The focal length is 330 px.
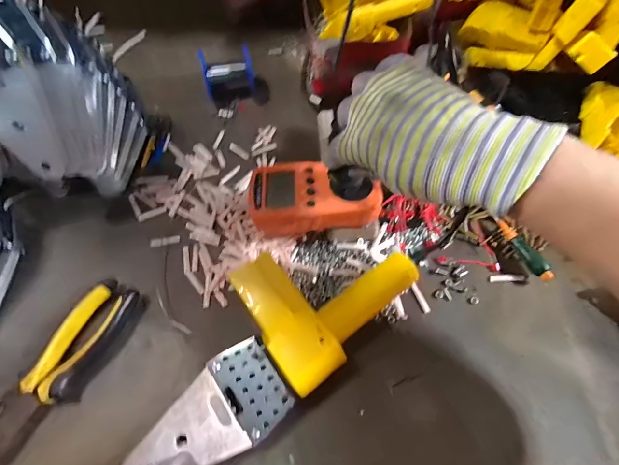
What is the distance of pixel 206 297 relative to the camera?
32.5 cm

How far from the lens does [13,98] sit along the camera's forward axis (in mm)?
262

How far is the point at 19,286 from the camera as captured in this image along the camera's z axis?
32.4 cm

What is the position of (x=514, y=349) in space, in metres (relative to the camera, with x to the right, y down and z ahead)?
(0.196, 0.112, 0.314)

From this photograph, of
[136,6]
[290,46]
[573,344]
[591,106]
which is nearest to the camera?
[573,344]

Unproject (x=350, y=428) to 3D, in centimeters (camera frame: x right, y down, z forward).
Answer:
(3.5, 16.6, 27.7)

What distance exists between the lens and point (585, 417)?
28.5 centimetres

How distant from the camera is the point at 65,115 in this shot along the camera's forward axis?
290 mm

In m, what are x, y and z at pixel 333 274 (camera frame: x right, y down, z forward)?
(0.025, 0.043, 0.337)

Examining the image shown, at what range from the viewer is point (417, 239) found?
365 millimetres

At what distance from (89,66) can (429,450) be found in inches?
18.04

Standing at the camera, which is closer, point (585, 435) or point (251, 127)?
point (585, 435)

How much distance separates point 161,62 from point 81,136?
0.853 feet

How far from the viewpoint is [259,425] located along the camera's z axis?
25.4 centimetres

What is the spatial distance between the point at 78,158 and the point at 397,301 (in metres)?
0.340

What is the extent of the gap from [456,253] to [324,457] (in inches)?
9.46

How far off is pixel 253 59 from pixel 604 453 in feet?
2.056

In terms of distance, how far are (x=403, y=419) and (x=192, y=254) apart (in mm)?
255

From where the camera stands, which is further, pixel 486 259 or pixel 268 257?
pixel 486 259

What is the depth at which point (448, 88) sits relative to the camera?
0.221 meters

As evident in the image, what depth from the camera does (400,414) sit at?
28.3cm

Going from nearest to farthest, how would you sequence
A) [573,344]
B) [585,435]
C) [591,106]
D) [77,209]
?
[585,435] < [573,344] < [77,209] < [591,106]
